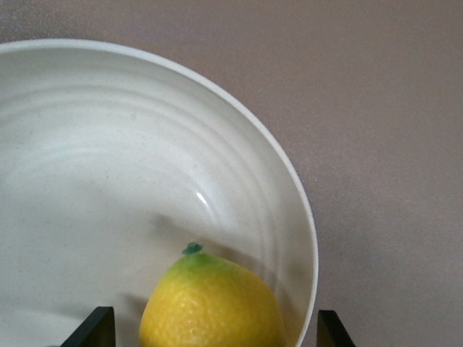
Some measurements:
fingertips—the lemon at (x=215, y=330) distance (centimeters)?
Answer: 4.8
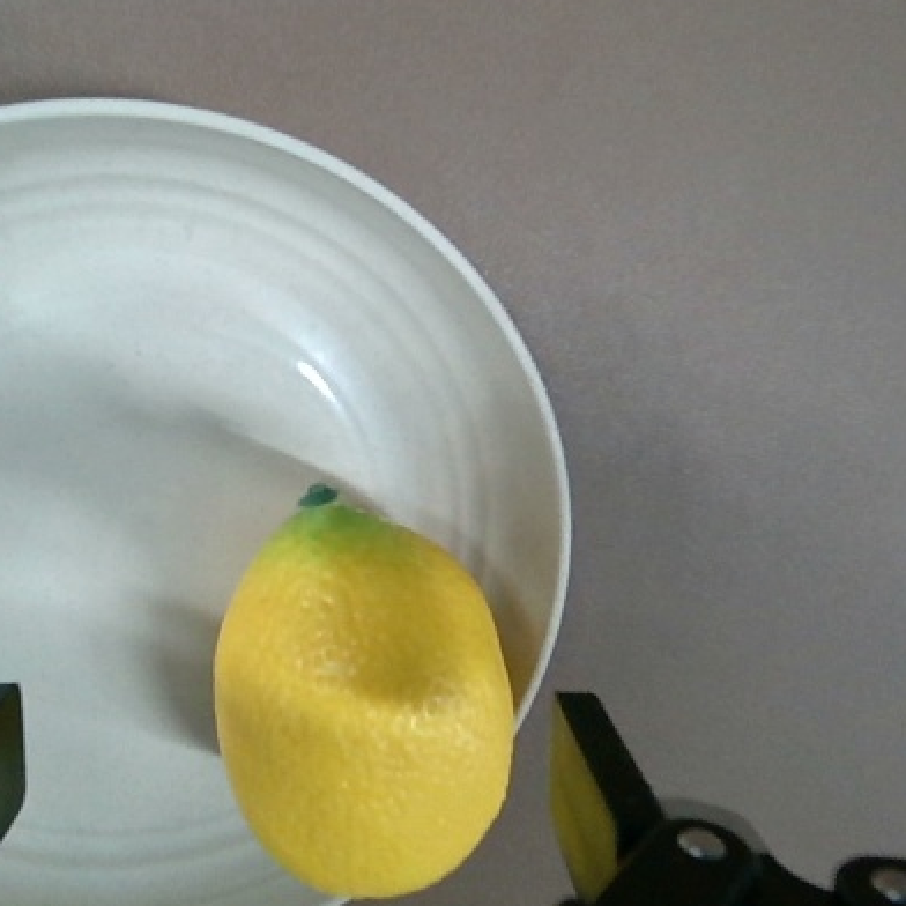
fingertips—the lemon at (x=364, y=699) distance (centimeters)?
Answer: 1.5
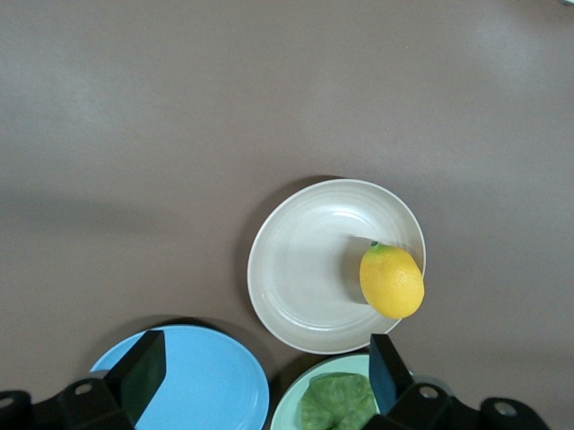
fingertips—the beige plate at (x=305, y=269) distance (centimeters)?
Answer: 22.0
